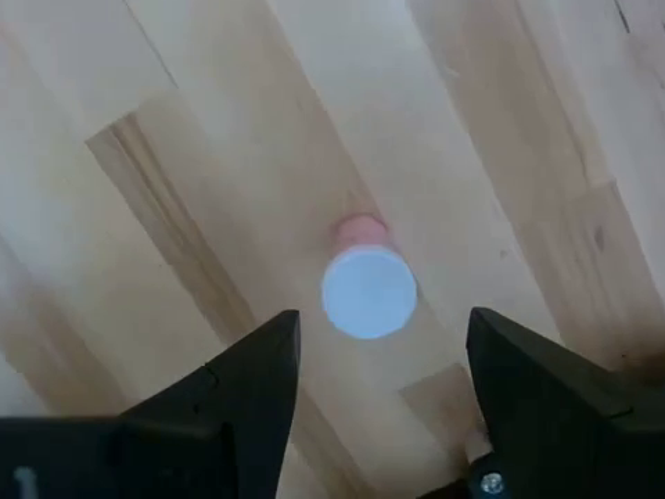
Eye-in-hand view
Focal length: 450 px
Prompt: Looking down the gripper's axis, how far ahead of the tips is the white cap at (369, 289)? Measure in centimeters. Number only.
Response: 2.0

